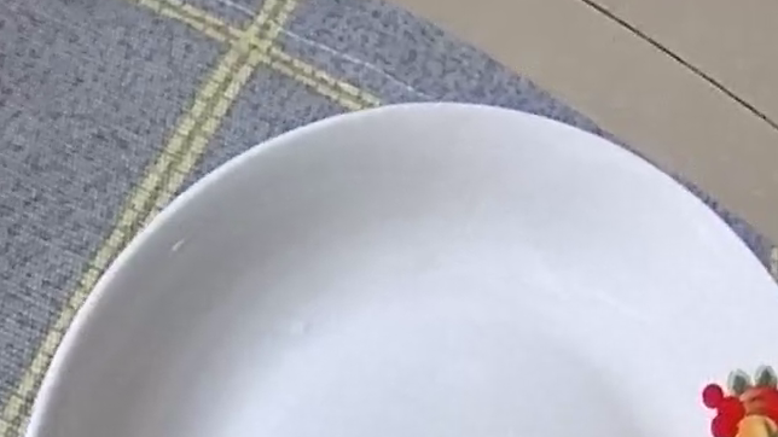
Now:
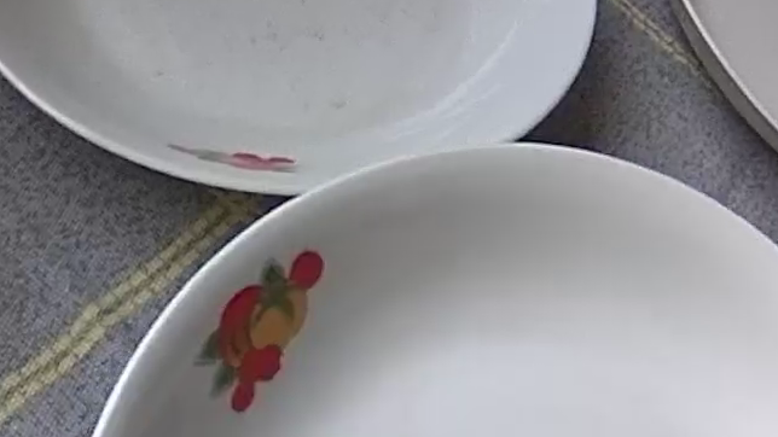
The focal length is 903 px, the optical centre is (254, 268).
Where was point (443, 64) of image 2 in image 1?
out of view
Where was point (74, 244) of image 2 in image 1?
out of view
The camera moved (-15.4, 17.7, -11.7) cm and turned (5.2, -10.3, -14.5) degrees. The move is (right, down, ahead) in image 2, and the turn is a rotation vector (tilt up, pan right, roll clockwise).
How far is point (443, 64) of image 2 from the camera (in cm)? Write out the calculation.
In image 1: out of view, so can't triangulate
Estimated depth ≈ 24.6 cm
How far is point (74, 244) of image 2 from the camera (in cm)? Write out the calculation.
In image 1: out of view, so can't triangulate
Estimated depth ≈ 21.9 cm
